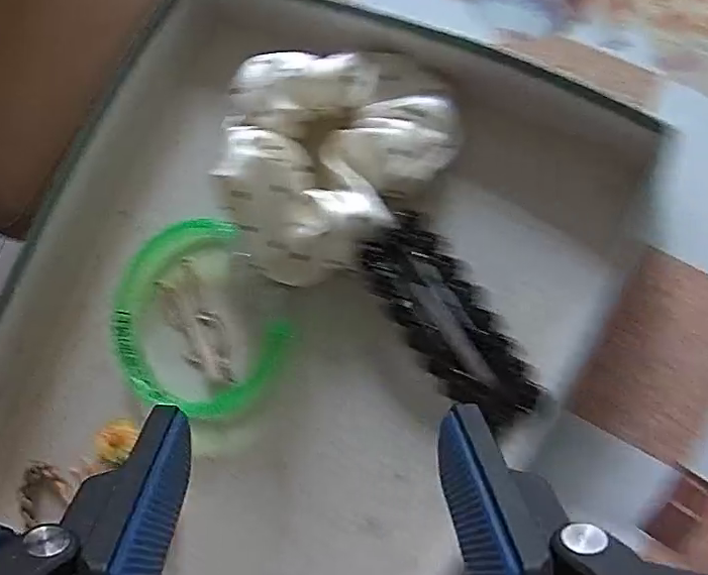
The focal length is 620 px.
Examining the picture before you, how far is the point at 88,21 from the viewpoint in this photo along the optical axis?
0.479m

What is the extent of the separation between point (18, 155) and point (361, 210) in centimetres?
41.2

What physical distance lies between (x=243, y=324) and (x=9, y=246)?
1.041 m

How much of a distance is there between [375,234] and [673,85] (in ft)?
0.421

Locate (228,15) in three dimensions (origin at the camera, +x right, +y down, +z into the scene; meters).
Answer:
(-0.053, -0.118, 0.248)

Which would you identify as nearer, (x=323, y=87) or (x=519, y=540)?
(x=519, y=540)

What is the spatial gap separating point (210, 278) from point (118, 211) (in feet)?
0.205

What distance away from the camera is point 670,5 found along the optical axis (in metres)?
0.208

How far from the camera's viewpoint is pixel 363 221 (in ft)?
0.657

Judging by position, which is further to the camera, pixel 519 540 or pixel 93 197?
pixel 93 197

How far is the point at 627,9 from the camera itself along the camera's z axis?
21.4cm

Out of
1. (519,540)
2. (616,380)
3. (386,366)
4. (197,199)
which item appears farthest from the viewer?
(197,199)

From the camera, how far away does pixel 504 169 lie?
0.703 feet

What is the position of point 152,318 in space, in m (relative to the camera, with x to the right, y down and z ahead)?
(-0.083, 0.013, 0.247)

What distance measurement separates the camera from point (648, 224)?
0.655ft

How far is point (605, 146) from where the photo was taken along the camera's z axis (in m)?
0.197

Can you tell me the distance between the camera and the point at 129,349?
9.40 inches

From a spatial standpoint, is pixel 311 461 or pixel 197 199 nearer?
pixel 311 461

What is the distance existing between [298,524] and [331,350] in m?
0.065

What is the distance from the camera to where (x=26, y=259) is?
0.241 m

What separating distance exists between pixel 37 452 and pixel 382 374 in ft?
0.552

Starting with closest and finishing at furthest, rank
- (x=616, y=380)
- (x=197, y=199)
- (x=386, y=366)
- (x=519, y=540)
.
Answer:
1. (x=519, y=540)
2. (x=616, y=380)
3. (x=386, y=366)
4. (x=197, y=199)

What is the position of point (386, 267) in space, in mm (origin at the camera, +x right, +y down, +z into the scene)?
(10, -6, 201)
